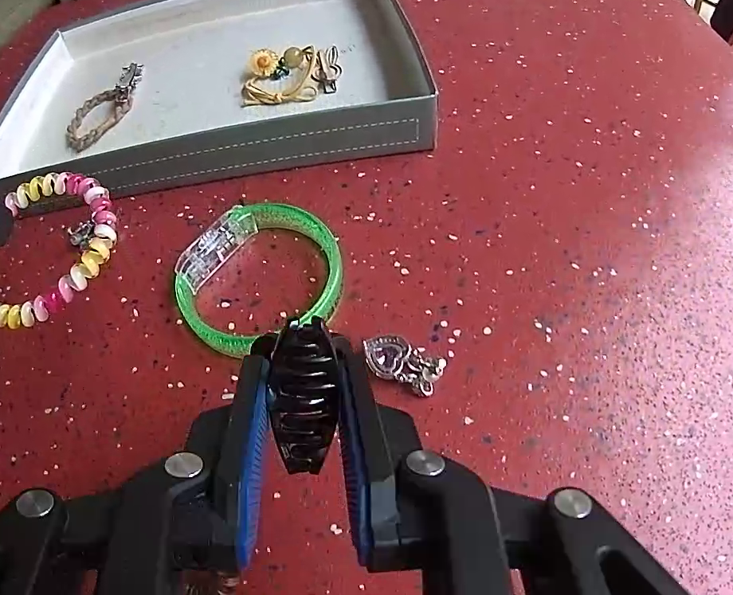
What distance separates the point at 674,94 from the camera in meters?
0.280

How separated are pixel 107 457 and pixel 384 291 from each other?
0.141 meters

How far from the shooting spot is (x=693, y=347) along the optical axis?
190 mm

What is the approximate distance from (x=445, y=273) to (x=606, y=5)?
1.109ft

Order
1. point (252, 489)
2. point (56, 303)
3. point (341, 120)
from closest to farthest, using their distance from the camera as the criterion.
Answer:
1. point (252, 489)
2. point (56, 303)
3. point (341, 120)

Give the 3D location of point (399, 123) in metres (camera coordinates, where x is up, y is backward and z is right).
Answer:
(0.088, -0.238, 0.018)

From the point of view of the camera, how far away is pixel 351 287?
0.218 metres

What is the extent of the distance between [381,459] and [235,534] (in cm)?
2.7

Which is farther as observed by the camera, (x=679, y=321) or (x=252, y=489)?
(x=679, y=321)

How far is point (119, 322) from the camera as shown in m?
0.213

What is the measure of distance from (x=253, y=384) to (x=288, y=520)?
95 millimetres

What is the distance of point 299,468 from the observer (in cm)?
11.5

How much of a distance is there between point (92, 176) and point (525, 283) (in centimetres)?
23.2

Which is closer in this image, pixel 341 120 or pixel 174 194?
pixel 341 120

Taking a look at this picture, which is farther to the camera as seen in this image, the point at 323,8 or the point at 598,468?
the point at 323,8

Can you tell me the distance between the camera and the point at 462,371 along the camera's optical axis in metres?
0.195

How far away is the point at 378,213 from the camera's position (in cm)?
23.9

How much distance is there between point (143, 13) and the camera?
0.339 metres

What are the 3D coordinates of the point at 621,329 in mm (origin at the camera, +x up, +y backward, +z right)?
(-16, -198, 115)

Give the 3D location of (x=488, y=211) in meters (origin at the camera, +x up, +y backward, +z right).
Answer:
(0.041, -0.235, 0.061)

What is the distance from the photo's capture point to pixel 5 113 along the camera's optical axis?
0.269 metres

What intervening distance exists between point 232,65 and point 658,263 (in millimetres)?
300

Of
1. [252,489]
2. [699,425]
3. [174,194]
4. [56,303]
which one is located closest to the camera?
[252,489]
